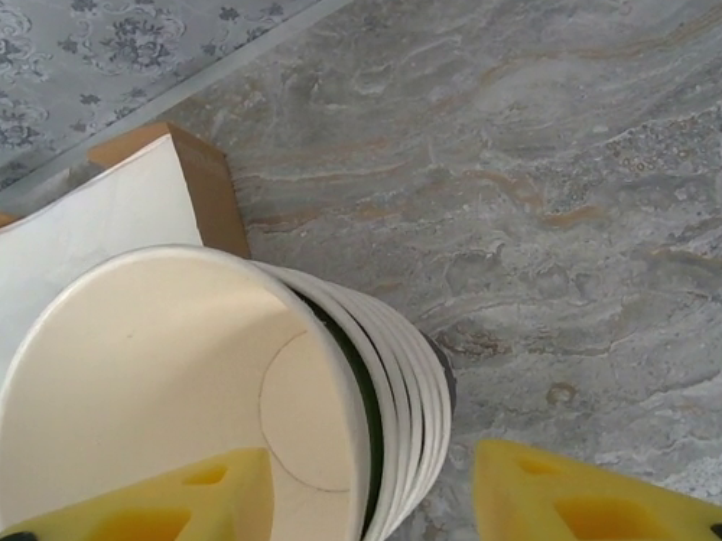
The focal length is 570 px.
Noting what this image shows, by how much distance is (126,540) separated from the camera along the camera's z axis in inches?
2.87

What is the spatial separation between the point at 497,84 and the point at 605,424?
191 millimetres

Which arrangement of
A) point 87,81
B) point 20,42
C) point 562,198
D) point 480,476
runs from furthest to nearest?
1. point 87,81
2. point 20,42
3. point 562,198
4. point 480,476

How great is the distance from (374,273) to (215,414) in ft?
0.498

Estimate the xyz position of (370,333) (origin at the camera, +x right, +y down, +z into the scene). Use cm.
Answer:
(0.2, 1.6, 14.1)

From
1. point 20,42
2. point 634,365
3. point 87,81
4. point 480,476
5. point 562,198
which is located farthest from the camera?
point 87,81

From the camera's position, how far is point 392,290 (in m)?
0.321

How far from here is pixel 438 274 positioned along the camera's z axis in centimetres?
31.3

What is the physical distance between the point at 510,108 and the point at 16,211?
35.6 cm

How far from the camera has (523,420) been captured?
0.954 feet

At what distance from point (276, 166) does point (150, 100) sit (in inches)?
5.15

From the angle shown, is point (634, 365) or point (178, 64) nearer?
point (634, 365)

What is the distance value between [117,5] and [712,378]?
376 mm

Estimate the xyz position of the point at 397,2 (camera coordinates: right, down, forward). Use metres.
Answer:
(0.023, -0.165, 0.341)

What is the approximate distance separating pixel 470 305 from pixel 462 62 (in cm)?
14.1

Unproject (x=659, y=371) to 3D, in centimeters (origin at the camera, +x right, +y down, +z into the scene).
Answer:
(14.6, 5.0, 27.4)

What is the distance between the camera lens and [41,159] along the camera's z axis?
42.7cm

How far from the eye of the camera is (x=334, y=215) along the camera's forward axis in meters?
0.337

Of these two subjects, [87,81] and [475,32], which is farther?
[87,81]

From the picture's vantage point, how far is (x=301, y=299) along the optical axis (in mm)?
125

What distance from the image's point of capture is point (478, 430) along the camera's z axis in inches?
11.70

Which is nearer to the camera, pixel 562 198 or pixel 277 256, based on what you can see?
pixel 562 198

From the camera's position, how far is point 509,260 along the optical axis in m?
0.303
